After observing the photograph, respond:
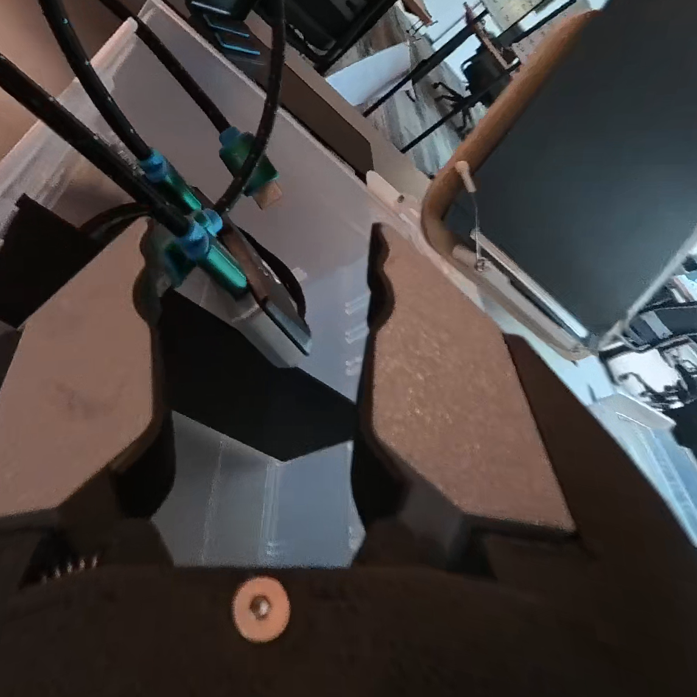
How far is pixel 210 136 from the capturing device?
0.27m

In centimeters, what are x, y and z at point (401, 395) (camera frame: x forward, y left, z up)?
(8.3, -0.7, -0.6)

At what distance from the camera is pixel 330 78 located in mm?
2194

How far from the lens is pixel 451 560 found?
0.244 ft

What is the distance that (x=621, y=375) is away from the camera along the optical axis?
500.9cm

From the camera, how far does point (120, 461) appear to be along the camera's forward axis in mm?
67

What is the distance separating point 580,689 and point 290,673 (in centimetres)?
2.6

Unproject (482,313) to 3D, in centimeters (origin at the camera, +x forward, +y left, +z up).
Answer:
(10.1, -2.5, 0.8)

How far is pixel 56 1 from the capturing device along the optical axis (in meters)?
0.11

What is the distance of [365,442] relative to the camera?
0.08 metres

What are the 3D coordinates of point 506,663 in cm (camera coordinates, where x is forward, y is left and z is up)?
(5.5, -1.4, -2.8)

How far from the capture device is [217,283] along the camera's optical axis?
6.89 inches

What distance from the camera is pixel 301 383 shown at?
227 millimetres
